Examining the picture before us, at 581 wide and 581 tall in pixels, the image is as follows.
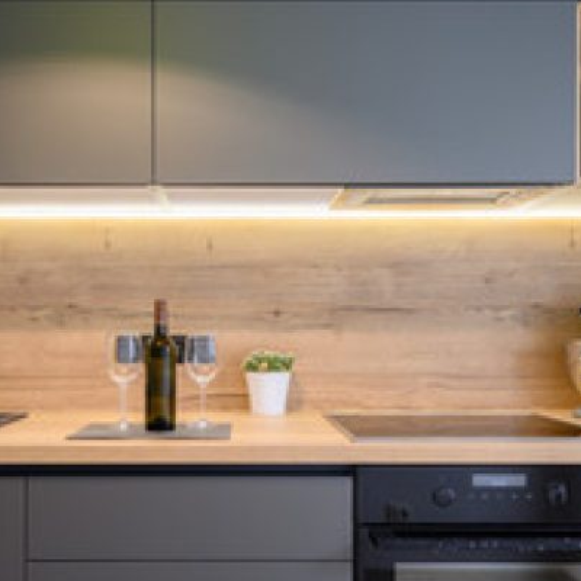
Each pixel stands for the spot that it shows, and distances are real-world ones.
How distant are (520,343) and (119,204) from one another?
1.13 m

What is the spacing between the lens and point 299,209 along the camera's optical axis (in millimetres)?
2680

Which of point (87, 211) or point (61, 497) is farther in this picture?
point (87, 211)

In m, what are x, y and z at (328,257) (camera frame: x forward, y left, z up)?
(2.73, -0.10, 0.09)

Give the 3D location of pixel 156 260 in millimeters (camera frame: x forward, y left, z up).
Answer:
(2725, 362, 79)

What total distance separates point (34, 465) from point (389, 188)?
3.25 ft

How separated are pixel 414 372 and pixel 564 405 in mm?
422

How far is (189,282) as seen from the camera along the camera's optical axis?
2722 mm

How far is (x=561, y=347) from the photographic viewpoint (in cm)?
271

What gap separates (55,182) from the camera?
7.53 ft

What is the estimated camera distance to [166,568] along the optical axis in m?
2.00

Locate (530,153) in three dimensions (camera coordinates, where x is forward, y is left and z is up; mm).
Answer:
(2286, -546, 310)

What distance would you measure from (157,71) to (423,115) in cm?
61

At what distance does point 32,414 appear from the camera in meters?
2.59

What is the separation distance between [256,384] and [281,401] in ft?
0.26

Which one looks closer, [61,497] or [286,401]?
[61,497]

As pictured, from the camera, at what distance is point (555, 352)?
107 inches

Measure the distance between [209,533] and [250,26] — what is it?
1127mm

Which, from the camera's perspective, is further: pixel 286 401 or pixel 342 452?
pixel 286 401

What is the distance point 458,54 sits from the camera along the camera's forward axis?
2.30 m

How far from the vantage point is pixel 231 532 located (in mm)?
2002
